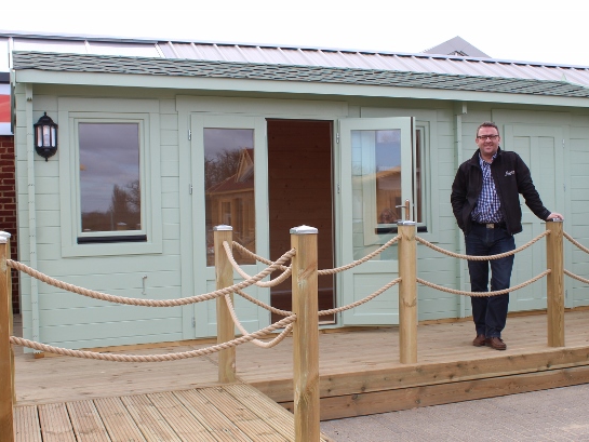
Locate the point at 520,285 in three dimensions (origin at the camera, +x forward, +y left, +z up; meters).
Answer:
(5.35, -1.74, -0.50)

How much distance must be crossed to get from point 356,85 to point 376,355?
2.41 metres

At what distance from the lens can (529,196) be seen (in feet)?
17.9

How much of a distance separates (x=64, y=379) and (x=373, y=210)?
123 inches

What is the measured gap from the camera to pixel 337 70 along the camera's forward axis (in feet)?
22.7

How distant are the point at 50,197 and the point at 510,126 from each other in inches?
179

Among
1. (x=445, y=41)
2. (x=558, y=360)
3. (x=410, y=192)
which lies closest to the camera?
(x=558, y=360)

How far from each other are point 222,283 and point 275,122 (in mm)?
4979

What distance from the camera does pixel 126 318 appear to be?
19.2 feet

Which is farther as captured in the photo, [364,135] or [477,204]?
[364,135]

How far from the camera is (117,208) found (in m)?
5.87

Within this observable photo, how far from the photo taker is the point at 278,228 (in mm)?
9606

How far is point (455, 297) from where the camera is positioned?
700 cm

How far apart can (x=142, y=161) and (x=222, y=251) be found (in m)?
1.75

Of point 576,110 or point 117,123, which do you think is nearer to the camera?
point 117,123

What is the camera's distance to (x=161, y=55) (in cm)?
852

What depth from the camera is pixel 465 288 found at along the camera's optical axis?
696 cm

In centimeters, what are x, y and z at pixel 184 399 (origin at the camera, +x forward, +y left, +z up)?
(412, 65, -105)

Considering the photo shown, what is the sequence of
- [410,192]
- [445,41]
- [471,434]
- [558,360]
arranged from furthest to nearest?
[445,41] → [410,192] → [558,360] → [471,434]

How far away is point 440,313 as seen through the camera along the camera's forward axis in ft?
22.7

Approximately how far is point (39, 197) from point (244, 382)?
2.39m

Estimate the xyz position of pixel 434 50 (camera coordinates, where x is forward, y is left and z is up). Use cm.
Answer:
(1603, -324, 394)

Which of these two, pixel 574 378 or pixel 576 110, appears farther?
pixel 576 110
